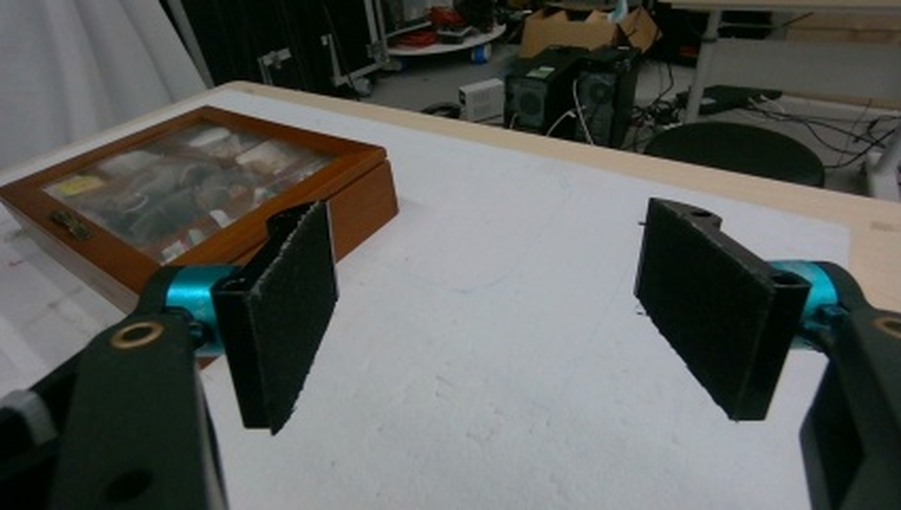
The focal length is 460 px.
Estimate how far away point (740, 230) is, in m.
0.34
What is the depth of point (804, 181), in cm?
78.4
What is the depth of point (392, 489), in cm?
21.7
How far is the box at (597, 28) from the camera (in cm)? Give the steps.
True size ≈ 68.7 cm
Endpoints: (522, 31), (654, 26)
Size in the image = sqrt((654 - 522)^2 + (31 - 26)^2) = 132 px
Distance from the camera = focal length * true size / size in the image = 460 * 68.7 / 132 = 239.4 cm
